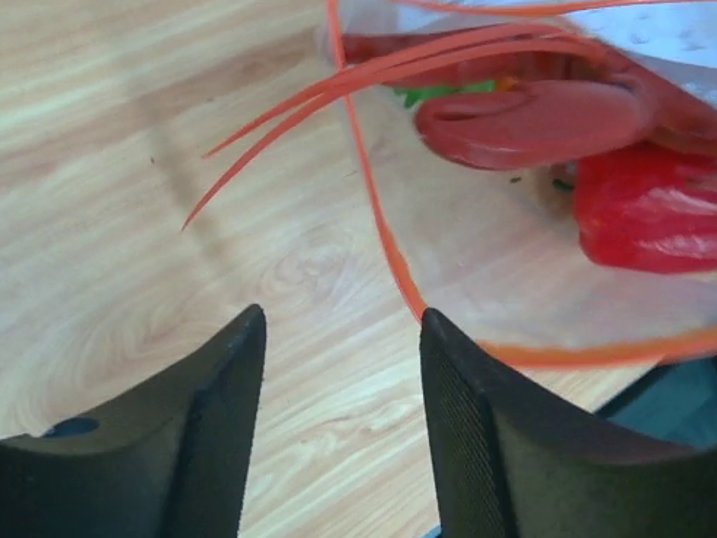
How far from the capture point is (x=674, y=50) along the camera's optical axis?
203mm

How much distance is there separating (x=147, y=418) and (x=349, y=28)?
23.8cm

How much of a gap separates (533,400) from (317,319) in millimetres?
204

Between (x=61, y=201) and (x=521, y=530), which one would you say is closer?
(x=521, y=530)

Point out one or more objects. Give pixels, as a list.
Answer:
- lobster [533, 125]

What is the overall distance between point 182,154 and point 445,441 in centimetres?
19.3

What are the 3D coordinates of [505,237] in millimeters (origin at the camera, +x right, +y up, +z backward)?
(83, 18, -323)

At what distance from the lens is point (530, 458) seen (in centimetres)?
6.3

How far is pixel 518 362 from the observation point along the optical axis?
1.095ft

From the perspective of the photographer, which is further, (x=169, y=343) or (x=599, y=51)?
(x=169, y=343)

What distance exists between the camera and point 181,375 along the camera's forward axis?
0.315 ft

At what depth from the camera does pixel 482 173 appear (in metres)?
0.314

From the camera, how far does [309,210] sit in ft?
0.917

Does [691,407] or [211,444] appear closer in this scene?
[211,444]

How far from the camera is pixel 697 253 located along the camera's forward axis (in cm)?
28.1

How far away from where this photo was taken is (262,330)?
142 millimetres

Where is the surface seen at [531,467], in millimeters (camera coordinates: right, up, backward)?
(19, -21, -62)

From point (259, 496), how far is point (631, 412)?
24.1cm
